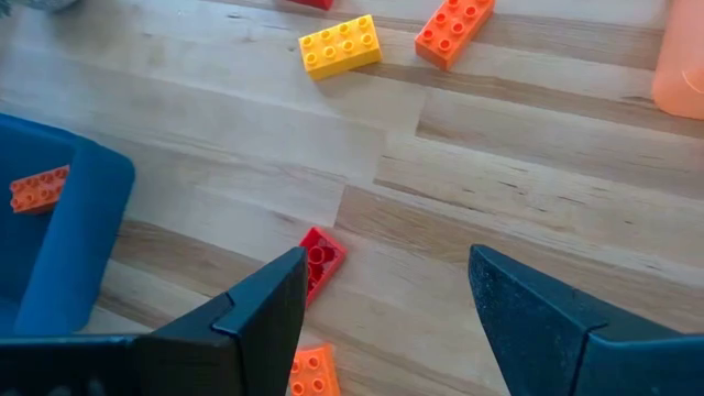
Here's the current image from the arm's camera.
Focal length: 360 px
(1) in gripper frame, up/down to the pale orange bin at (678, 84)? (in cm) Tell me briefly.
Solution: Go 4.5 cm up.
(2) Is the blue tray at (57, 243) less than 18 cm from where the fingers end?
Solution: No.
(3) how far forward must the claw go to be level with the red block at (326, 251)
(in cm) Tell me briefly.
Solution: 15.0 cm more.
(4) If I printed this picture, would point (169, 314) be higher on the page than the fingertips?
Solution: No.
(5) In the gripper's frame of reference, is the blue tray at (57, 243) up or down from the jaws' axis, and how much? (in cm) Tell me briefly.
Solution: Move the gripper 7.5 cm down.
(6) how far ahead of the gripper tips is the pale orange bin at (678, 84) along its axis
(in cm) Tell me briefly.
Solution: Something like 14.3 cm.
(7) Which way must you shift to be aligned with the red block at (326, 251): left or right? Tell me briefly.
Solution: I'd say left.
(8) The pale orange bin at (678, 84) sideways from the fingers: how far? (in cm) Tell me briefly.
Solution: Close to 19.3 cm right.
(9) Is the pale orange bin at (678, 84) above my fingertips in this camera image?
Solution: Yes.
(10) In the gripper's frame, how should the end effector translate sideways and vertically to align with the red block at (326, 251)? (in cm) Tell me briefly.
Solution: Move 3.7 cm left and 8.0 cm down.
